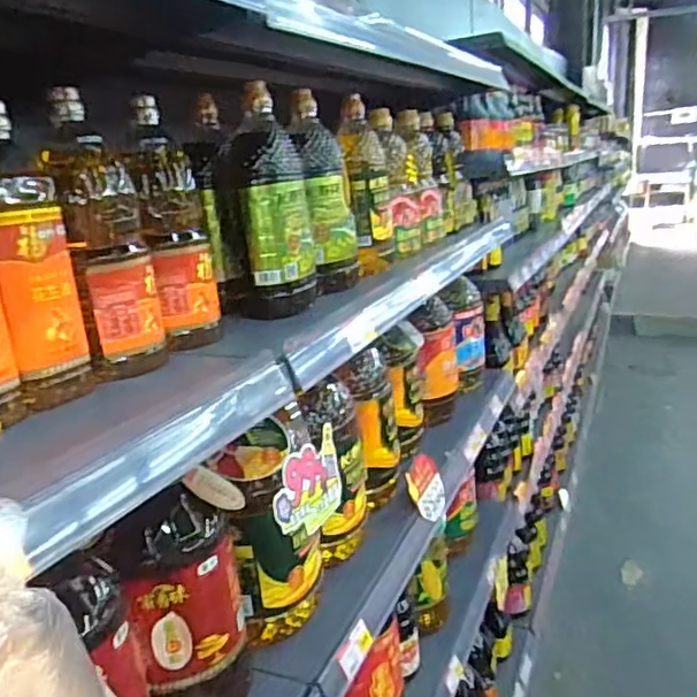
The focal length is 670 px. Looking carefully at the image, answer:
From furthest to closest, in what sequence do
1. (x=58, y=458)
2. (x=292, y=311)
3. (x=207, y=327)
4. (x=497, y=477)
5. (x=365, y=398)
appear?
(x=497, y=477)
(x=365, y=398)
(x=292, y=311)
(x=207, y=327)
(x=58, y=458)

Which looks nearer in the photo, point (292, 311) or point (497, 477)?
point (292, 311)

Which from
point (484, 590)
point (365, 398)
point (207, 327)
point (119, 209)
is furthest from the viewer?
point (484, 590)

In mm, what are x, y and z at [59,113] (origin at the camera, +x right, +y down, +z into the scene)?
(-270, -220, 626)

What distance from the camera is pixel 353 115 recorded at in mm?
1110

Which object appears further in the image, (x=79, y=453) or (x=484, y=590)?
(x=484, y=590)

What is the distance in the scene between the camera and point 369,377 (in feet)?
3.744

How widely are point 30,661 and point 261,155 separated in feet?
2.118

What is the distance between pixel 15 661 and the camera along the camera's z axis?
296mm

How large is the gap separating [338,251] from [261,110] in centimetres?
23.4

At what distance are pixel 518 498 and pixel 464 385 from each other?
685mm

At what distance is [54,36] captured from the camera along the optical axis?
2.409 feet

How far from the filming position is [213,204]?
89.7cm

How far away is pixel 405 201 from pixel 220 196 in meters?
0.502

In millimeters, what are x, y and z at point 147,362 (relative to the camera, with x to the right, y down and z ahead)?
(-202, 14, 676)

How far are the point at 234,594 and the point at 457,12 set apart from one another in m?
2.476

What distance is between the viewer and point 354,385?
1090 mm

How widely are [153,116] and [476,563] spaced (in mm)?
1390

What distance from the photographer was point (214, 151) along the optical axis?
35.23 inches

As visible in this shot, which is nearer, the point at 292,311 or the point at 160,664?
the point at 160,664

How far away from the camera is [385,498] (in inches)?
47.03

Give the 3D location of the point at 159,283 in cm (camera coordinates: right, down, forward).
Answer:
(-20.6, -7.1, 72.9)

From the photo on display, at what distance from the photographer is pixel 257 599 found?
32.47 inches
